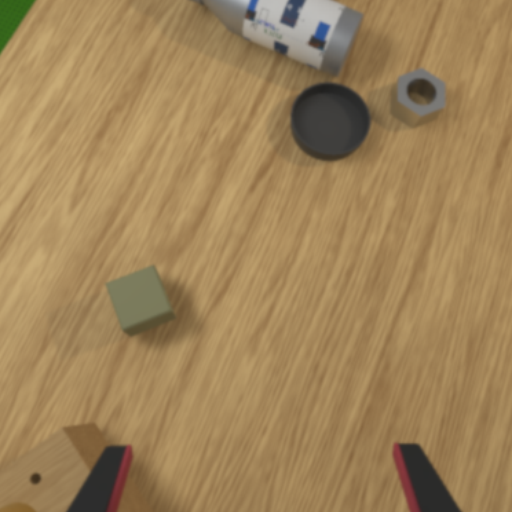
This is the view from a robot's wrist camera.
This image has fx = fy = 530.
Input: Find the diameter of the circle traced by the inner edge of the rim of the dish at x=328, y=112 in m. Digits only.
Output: 0.06
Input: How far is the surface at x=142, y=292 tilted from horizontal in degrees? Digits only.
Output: 0
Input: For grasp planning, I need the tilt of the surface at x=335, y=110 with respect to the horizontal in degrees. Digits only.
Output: 0
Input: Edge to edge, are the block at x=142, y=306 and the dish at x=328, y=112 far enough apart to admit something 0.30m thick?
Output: no
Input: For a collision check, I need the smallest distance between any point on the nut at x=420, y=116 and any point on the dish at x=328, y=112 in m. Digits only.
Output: 0.02
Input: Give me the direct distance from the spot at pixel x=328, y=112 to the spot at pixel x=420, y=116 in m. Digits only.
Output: 0.07
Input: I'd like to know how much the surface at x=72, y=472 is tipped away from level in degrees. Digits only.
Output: 0
